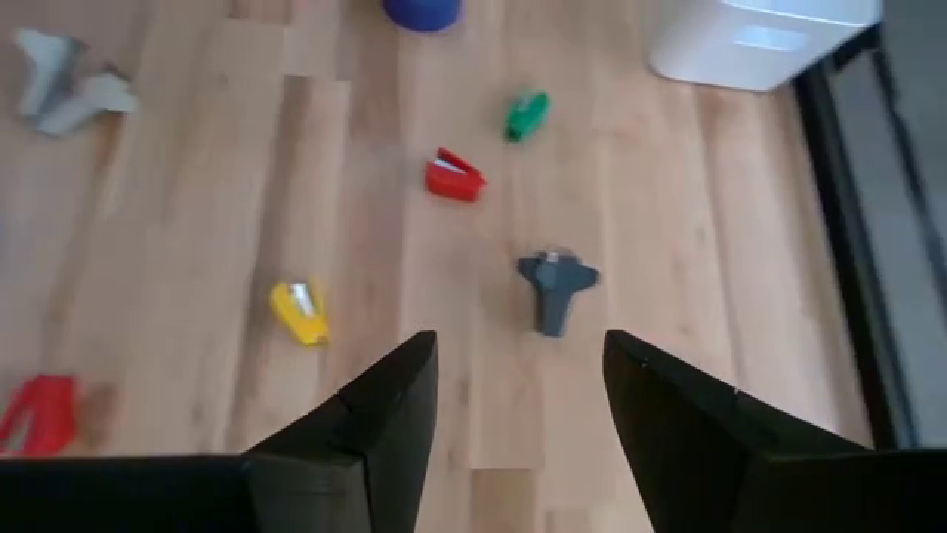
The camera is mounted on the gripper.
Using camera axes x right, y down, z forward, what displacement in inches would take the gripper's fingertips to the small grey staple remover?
(1.2, -0.4, 6.3)

